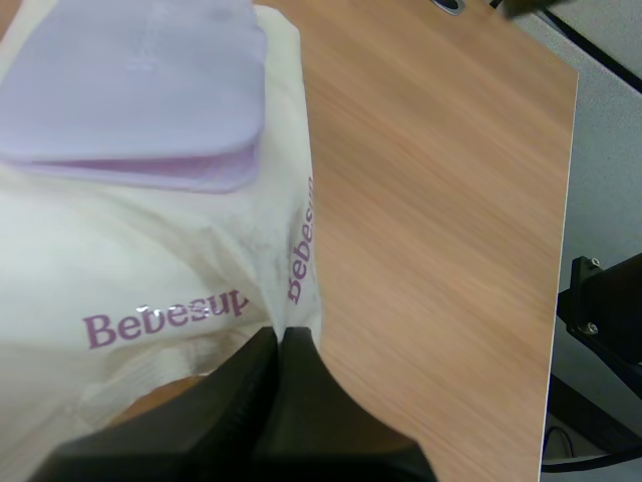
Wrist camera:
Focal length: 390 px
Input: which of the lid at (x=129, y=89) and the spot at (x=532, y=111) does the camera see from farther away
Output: My answer is the spot at (x=532, y=111).
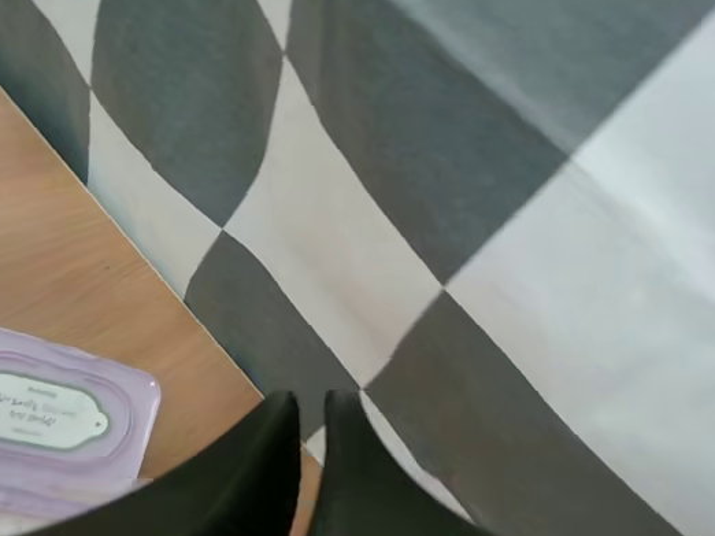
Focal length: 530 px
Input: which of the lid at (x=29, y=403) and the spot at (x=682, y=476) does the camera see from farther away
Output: My answer is the lid at (x=29, y=403).
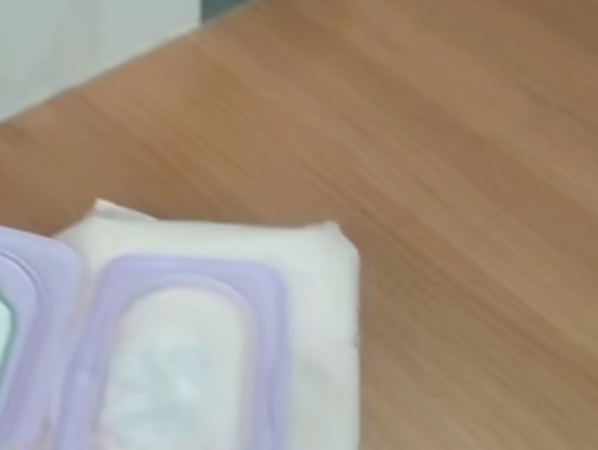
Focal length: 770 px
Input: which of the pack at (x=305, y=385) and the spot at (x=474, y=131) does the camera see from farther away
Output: My answer is the spot at (x=474, y=131).
